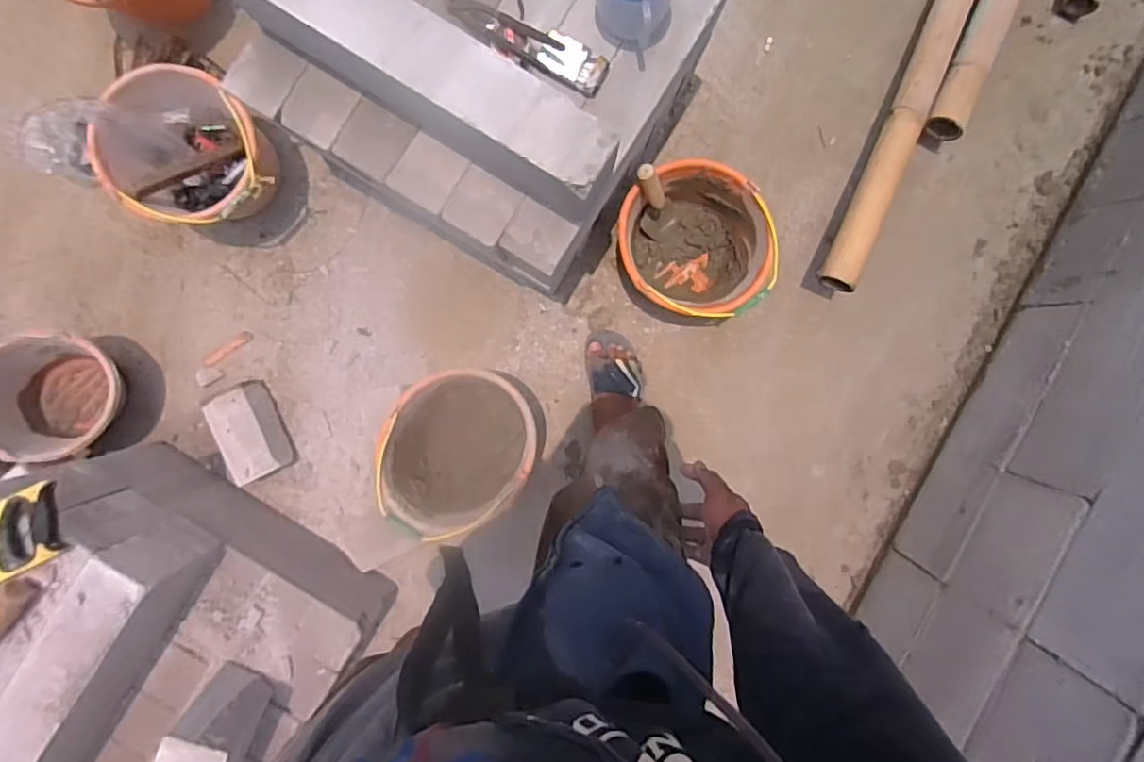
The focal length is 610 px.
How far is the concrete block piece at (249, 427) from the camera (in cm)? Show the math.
Edges: (229, 389), (268, 477)
Actual size ≈ 20.2 cm
Apparent size = √((268 − 229)² + (477 − 389)²) = 96 px
Distance = focal length × actual size ÷ apparent size = 610 × 20.2 ÷ 96 = 128.4 cm
